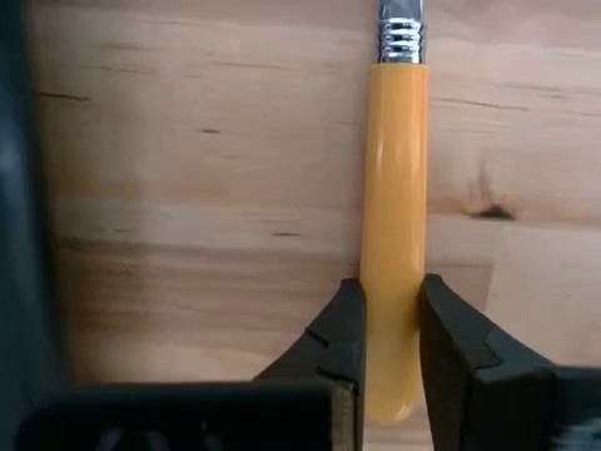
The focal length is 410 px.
straight-line distance the spoon seen at (x=396, y=188) to pixel (x=261, y=206) (cm): 3.8
lens-to-spoon seen at (x=396, y=188) distance (cm): 9.7
pixel (x=140, y=376) depth (from camera) (cm): 13.2
distance from camera to pixel (x=392, y=167) (cm): 9.7
camera range to pixel (x=286, y=77) (cm): 10.4
camera depth of pixel (x=261, y=206) (cm): 11.4
pixel (x=405, y=373) depth value (cm): 10.1
